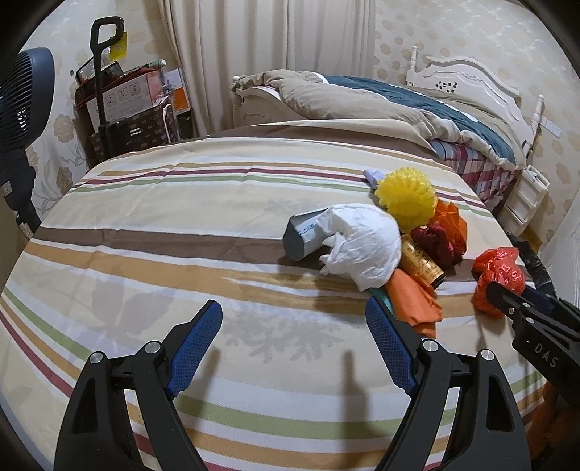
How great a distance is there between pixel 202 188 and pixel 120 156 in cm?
30.5

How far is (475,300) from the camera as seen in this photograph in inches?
5.67

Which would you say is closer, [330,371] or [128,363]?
[128,363]

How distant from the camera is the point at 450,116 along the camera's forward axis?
0.553 meters

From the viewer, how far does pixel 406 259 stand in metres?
0.158

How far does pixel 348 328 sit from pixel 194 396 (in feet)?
0.361

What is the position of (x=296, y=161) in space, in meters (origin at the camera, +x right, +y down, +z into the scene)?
(0.007, -0.114, 0.295)

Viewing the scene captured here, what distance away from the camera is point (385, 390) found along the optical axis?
0.351 ft

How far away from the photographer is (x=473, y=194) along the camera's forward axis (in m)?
0.274

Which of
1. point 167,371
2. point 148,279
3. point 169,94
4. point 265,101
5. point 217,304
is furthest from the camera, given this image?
point 169,94

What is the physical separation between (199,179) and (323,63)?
7.172 feet

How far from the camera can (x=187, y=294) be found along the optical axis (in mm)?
152

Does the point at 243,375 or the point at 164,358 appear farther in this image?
the point at 243,375

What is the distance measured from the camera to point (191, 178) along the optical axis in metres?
0.267

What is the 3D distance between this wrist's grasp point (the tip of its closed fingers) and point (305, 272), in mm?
43

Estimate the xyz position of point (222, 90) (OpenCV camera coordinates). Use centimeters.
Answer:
(-56.7, -126.4, 145.9)

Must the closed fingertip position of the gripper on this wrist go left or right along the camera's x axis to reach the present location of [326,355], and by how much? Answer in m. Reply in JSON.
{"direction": "right", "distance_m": 0.022}

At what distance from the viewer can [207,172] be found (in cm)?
27.7

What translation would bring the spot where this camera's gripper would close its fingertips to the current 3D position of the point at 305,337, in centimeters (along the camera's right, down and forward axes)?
(0.9, 2.6, 0.4)

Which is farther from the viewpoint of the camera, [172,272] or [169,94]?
[169,94]

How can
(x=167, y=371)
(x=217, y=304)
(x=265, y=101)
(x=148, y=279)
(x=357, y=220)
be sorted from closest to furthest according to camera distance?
(x=167, y=371), (x=217, y=304), (x=357, y=220), (x=148, y=279), (x=265, y=101)

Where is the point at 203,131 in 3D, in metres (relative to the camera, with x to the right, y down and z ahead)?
(-0.744, -0.948, 1.610)

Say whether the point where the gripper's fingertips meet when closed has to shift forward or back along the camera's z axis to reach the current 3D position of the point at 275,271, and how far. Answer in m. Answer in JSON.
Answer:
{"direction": "forward", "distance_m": 0.039}

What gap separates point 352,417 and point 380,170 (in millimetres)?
297

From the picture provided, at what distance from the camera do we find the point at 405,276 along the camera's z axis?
0.147 metres

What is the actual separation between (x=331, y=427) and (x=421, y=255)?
138 millimetres

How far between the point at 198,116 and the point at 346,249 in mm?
1881
